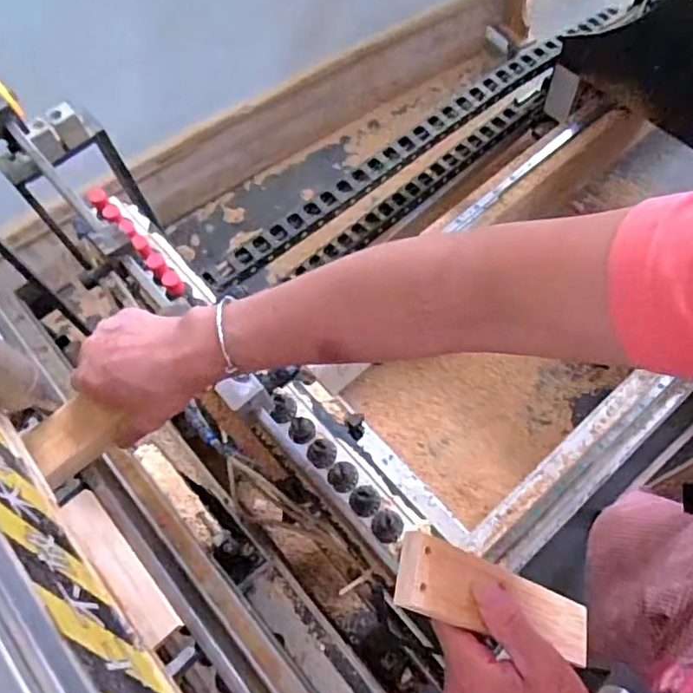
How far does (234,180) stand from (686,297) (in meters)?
1.612

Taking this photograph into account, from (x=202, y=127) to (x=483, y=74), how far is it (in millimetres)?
957

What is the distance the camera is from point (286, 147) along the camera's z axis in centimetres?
173.2

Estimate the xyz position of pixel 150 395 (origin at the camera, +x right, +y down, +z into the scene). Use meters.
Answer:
(-0.137, 0.034, 0.420)

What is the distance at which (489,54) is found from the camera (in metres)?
1.906

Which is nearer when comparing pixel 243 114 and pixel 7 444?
pixel 7 444

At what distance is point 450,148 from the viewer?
1586 mm

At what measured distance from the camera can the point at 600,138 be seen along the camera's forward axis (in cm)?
145.0

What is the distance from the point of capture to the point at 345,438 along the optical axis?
2.080 ft

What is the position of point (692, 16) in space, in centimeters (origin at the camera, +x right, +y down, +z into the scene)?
(70.7, -67.2, 121.0)

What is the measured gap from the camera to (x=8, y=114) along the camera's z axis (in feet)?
2.089

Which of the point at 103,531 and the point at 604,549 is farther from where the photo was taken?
the point at 604,549

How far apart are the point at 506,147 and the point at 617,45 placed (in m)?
0.366

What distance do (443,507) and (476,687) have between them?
980 mm

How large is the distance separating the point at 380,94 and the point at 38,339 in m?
1.360

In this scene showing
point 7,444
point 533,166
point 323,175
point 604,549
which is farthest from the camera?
point 323,175

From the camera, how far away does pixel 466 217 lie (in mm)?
1348

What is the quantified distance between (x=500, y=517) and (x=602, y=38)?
3.799 feet

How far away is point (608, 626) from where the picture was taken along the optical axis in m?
0.666

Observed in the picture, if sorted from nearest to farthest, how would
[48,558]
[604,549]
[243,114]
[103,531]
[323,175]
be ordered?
1. [48,558]
2. [103,531]
3. [604,549]
4. [243,114]
5. [323,175]

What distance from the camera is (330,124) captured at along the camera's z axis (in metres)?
1.747

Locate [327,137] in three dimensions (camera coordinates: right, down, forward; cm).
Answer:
(-5.5, -61.6, 177.7)

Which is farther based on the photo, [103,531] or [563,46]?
[563,46]
